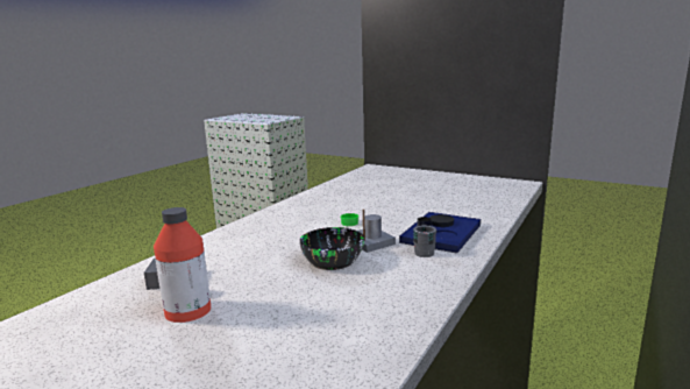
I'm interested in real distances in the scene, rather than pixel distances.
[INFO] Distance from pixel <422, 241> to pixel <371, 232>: 10.3 centimetres
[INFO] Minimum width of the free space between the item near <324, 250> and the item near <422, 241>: 8.8 centimetres
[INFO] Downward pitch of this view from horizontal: 16 deg
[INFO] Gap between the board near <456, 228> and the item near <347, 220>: 11.8 centimetres
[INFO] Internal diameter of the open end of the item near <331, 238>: 10.1 centimetres
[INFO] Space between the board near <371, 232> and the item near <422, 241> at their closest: 4.7 centimetres
